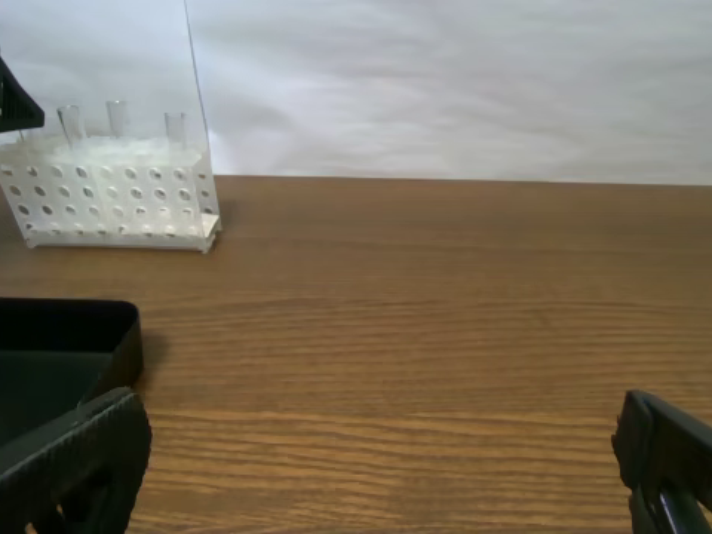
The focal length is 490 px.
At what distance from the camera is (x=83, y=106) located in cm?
59.5

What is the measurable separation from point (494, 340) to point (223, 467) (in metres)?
0.209

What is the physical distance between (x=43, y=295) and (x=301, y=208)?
10.14 inches

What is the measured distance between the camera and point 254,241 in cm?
49.0

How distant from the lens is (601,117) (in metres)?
0.561

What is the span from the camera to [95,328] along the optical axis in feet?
1.114

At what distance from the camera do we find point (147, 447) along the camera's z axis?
0.095 meters

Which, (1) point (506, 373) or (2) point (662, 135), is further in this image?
(2) point (662, 135)

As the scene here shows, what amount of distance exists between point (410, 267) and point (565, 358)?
16.0 cm

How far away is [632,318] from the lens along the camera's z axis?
0.383m

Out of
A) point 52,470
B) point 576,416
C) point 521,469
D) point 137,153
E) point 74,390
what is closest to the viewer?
point 52,470

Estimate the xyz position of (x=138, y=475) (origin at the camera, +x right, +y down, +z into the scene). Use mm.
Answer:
(-41, 40, 94)

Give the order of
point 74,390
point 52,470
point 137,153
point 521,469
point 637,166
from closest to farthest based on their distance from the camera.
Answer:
point 52,470, point 521,469, point 74,390, point 137,153, point 637,166

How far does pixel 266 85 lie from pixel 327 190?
0.139 m

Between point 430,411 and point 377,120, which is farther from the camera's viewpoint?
point 377,120

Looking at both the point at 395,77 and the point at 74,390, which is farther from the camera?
the point at 395,77

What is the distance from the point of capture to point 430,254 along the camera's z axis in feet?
1.536

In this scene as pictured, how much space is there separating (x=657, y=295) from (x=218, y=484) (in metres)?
0.378

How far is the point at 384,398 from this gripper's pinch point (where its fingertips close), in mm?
228

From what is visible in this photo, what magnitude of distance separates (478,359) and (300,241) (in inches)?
8.76

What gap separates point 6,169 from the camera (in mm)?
441

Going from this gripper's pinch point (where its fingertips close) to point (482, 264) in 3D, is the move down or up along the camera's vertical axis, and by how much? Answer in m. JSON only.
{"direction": "up", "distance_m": 0.032}

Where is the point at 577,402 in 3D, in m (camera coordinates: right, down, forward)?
(0.147, 0.090, 0.311)

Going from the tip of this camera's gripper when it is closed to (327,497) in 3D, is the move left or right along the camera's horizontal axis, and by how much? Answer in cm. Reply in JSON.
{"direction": "left", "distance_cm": 2.1}

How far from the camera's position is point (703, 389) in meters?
0.318

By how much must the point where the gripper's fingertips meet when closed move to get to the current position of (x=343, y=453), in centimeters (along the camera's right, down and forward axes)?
(-1.3, 8.0, 18.7)

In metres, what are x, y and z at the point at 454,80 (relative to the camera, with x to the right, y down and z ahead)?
(0.114, -0.213, 0.550)
